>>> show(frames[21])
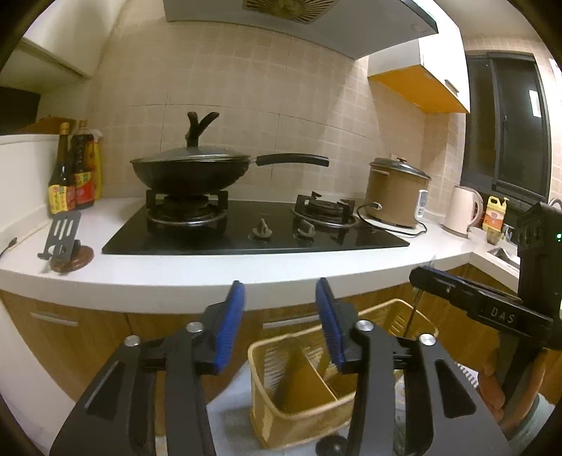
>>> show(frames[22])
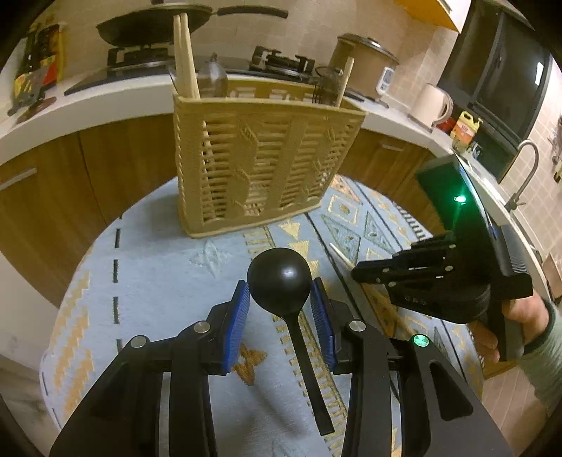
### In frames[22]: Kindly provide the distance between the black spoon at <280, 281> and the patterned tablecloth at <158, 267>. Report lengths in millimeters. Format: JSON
{"estimate_mm": 135}

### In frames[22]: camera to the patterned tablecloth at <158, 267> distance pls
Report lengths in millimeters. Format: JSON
{"estimate_mm": 185}

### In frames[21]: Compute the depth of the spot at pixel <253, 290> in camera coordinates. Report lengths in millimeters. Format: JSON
{"estimate_mm": 295}

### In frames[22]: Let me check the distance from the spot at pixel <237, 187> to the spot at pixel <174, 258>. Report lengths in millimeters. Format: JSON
{"estimate_mm": 94}

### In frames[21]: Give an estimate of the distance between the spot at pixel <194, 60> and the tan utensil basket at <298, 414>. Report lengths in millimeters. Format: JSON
{"estimate_mm": 970}

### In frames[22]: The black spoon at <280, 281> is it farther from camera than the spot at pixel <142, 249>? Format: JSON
{"estimate": false}

